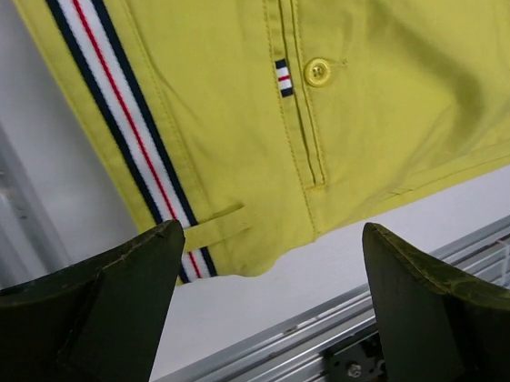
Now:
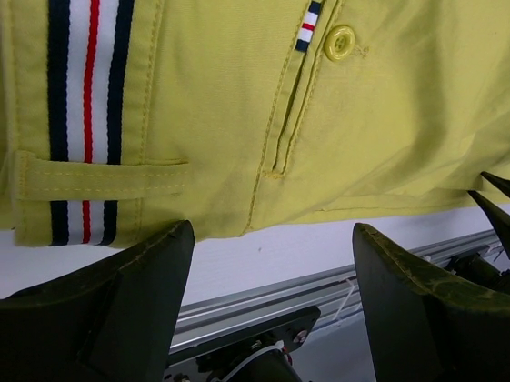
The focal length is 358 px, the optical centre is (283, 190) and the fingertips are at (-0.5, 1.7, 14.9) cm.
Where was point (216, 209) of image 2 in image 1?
[283, 228]
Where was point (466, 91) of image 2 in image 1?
[471, 35]
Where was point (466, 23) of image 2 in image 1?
out of view
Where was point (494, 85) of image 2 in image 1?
out of view
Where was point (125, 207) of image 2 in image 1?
[215, 248]
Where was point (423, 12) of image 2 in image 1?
[371, 12]
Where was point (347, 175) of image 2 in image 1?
[390, 159]
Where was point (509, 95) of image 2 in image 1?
out of view
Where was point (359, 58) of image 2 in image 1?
[342, 71]
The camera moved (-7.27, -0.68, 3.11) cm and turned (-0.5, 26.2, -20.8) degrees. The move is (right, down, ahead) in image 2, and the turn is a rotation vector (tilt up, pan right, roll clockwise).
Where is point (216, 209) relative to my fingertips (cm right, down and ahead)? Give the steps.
Same point in image 1: (283, 228)
Lens distortion: small
Corrected for the turn = (283, 228) rotated by (0.5, -26.2, 20.8) degrees = (95, 194)
Parallax in x = 95 - 216 = -121 px
Pixels from centre = 95 - 283 = -188 px
Depth = (focal length * move right - pixels from centre * move ahead) / parallax = (358 * (-7.27) - (-188) * 3.11) / (-121) = (-2602.66 - (-584.68)) / (-121) = -2017.98 / (-121) = 16.7 cm
Right of the camera = (x - centre x) * depth / focal length = (216 - 283) * 16.7 / 358 = -3.1 cm
Down from the camera = (y - centre y) * depth / focal length = (209 - 190) * 16.7 / 358 = 0.9 cm
From the fingertips = (right, down, depth) - fingertips = (-3.1, 0.9, 16.7) - (-0.5, 1.7, 14.9) = (-2.6, -0.8, 1.8) cm
Between the fingers? no
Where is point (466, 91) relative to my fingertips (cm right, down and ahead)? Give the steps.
Same point in image 1: (471, 35)
Lens distortion: small
Corrected for the turn = (471, 35) rotated by (0.5, -26.2, 20.8) degrees = (332, 93)
Parallax in x = 332 - 466 = -134 px
Pixels from centre = 332 - 283 = 49 px
Depth = (focal length * move right - pixels from centre * move ahead) / parallax = (358 * (-7.27) - 49 * 3.11) / (-134) = (-2602.66 - 152.39) / (-134) = -2755.05 / (-134) = 20.6 cm
Right of the camera: about 10.7 cm
Down from the camera: about -5.8 cm
From the fingertips = (right, down, depth) - fingertips = (10.7, -5.8, 20.6) - (-0.5, 1.7, 14.9) = (11.2, -7.5, 5.7) cm
Between the fingers? no
